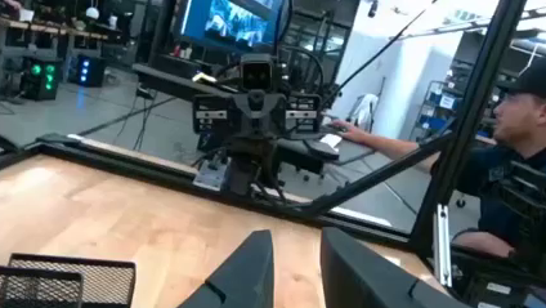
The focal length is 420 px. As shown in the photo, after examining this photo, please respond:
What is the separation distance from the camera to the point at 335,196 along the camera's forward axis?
78.7cm

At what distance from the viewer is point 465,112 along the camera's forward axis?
753mm

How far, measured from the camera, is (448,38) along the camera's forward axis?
4587 millimetres

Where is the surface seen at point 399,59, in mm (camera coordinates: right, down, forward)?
(1396, -1035, 4712)

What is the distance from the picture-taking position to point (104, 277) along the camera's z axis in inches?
14.47

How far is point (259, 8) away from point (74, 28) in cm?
419.7

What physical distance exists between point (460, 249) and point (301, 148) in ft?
1.656

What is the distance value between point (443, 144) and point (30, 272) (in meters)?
0.695

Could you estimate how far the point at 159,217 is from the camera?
62.7 centimetres

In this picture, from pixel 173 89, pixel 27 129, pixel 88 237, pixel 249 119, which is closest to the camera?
pixel 88 237

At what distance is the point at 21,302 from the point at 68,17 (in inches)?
216.21

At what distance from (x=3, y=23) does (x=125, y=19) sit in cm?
154.8

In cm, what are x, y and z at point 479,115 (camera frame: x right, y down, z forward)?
(36.4, -6.7, 75.2)

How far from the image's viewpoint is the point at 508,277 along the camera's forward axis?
2.645 feet

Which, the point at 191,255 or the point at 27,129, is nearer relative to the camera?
the point at 191,255

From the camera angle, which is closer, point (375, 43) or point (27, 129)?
point (27, 129)

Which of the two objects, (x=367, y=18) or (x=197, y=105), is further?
(x=367, y=18)

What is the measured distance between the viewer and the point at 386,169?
0.768 m

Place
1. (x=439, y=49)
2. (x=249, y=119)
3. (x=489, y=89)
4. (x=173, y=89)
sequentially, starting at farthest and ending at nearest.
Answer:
(x=439, y=49) > (x=173, y=89) > (x=489, y=89) > (x=249, y=119)

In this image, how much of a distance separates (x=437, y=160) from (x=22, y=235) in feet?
2.251

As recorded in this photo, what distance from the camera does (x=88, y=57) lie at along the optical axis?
5214 millimetres

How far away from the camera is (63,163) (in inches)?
28.65

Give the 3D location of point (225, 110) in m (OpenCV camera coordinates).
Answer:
(-0.069, -0.063, 0.605)
